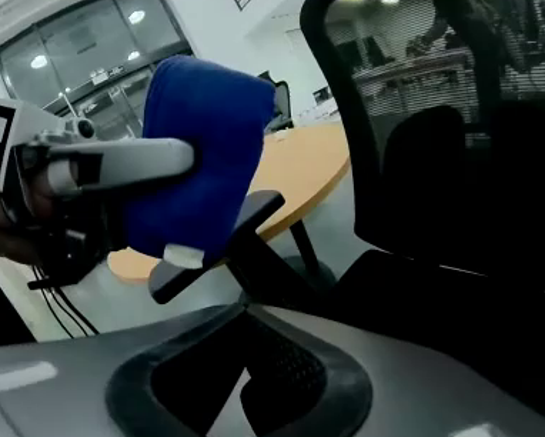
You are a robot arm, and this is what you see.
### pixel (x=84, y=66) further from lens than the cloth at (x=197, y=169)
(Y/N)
Y

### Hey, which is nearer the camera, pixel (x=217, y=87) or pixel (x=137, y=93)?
pixel (x=217, y=87)

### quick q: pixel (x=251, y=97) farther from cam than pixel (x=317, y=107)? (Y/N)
N

